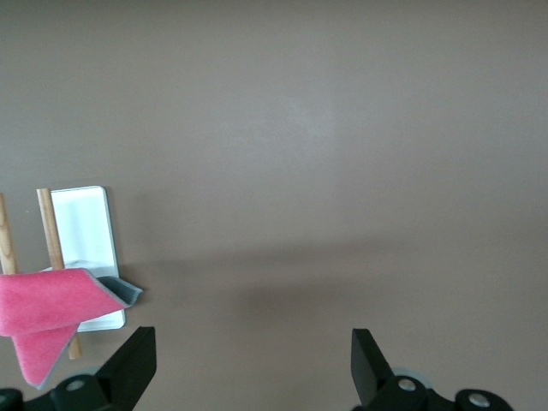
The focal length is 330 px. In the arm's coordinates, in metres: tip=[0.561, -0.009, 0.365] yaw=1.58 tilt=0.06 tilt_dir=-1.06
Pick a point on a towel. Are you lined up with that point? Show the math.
Towel: at (48, 312)
Where the gripper would land: (282, 221)
Gap right in the image ~ -0.304 m
Gap up in the image ~ -0.098 m
Image right, in the arm's axes = (cos(yaw), sin(yaw)) = (cos(1.58), sin(1.58)) = (-0.009, 1.000)
Image up, in the arm's axes = (-sin(yaw), cos(yaw)) = (-1.000, -0.009)
Move = gap right * image right + gap up * image up = -0.304 * (-0.009, 1.000) + (-0.098) * (-1.000, -0.009) = (0.101, -0.303) m
New position = tip + move = (0.561, -0.009) + (0.101, -0.303) = (0.662, -0.312) m
Length of the move = sqrt(0.101**2 + (-0.303)**2) = 0.319 m
Lined up (within 0.02 m)? 0.319 >= 0.02, so no
